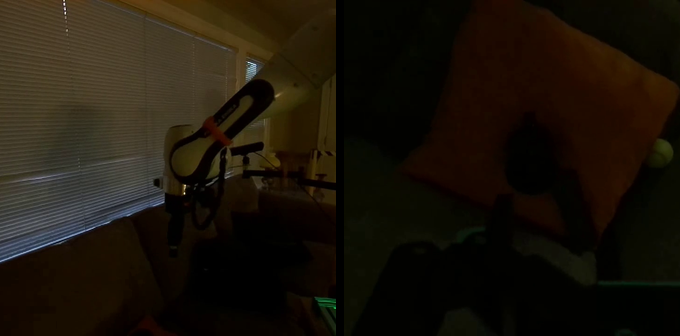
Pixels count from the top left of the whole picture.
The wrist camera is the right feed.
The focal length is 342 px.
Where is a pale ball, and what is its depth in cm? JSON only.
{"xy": [660, 153], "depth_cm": 69.9}
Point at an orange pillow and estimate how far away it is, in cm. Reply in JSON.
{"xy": [611, 89], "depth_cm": 56.5}
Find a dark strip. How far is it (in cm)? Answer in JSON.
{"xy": [576, 210], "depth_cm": 64.3}
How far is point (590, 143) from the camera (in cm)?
58.7
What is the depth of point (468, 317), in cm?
51.3
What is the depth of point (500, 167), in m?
0.602
